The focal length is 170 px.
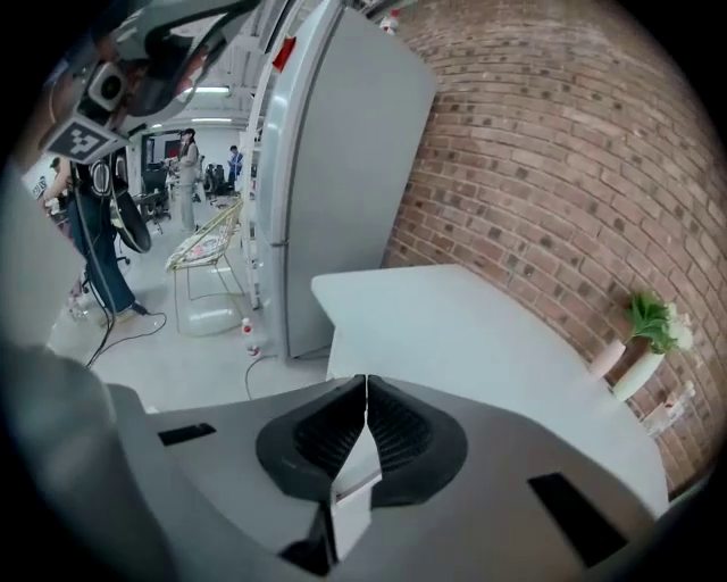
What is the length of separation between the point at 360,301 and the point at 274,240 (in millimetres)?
392

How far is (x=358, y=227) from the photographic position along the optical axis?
664mm

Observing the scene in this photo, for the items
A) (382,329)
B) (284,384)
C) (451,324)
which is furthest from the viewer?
(284,384)

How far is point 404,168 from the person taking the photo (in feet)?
2.028

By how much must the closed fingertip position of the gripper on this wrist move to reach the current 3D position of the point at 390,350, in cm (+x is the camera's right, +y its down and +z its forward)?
(3.4, 2.4, 10.4)

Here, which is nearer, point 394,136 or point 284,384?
point 394,136

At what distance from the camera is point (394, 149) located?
0.535 m

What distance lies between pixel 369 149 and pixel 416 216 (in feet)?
1.209

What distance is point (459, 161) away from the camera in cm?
53.1

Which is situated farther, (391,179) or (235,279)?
(235,279)

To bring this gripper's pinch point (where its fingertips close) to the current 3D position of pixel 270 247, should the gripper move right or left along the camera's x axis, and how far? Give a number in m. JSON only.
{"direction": "left", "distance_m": 0.307}

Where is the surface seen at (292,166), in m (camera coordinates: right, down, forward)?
(-0.211, -0.345, 0.384)

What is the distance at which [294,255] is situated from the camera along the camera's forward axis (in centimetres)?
55.6

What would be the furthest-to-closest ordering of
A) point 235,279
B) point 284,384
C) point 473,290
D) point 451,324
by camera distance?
point 235,279 → point 284,384 → point 473,290 → point 451,324

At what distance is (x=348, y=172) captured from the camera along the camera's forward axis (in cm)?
49.4

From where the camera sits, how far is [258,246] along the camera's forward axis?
71.6 centimetres

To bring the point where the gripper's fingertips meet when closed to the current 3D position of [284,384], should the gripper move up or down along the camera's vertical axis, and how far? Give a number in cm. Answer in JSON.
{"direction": "down", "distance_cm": 43.3}

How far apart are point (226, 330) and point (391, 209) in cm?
120.4

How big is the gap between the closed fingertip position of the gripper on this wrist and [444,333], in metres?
0.207

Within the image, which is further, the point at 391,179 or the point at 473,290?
the point at 391,179

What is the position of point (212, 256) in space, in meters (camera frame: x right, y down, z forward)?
(-0.802, -0.179, 0.683)

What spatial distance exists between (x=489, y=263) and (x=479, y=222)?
0.156 meters

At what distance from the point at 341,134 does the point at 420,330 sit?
1.886 feet

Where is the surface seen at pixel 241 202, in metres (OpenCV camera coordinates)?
(-0.668, -0.462, 0.707)

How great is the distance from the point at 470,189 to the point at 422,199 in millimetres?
226

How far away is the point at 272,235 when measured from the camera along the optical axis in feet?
1.542

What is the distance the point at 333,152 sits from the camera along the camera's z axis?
16.73 inches
